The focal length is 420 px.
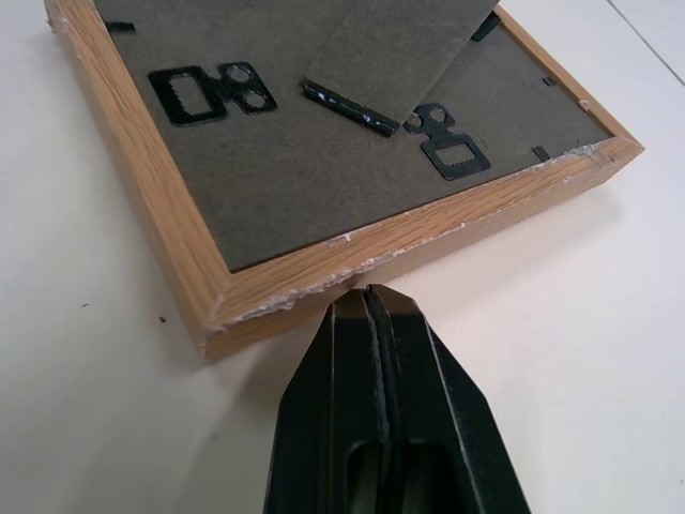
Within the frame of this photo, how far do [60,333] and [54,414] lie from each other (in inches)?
0.68

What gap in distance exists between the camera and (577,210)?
0.553ft

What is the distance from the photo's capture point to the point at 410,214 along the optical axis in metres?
0.10

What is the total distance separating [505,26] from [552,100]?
0.138ft

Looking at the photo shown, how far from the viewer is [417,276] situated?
12.8 cm

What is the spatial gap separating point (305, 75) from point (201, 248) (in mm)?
66

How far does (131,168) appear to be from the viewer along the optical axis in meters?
0.09

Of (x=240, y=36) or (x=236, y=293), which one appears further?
(x=240, y=36)

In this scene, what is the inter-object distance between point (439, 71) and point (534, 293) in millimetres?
78

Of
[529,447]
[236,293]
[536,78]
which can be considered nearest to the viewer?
[236,293]

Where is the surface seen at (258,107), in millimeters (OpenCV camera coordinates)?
(-20, -39, 110)

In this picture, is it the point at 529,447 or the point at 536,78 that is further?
the point at 536,78

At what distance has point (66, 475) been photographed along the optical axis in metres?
0.08

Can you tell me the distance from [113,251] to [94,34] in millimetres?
54

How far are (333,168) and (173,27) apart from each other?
0.06 metres

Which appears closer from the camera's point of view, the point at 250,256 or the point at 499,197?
the point at 250,256

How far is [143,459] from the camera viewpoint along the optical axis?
3.36 inches

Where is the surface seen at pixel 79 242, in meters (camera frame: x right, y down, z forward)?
(-0.064, -0.003, 0.104)

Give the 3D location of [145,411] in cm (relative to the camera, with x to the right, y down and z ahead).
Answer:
(-4.1, 3.3, 9.0)

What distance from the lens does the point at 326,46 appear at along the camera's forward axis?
0.13 metres

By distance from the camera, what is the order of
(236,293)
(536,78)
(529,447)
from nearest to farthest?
1. (236,293)
2. (529,447)
3. (536,78)

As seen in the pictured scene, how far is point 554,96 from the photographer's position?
0.533 feet

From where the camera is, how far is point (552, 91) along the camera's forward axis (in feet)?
0.54
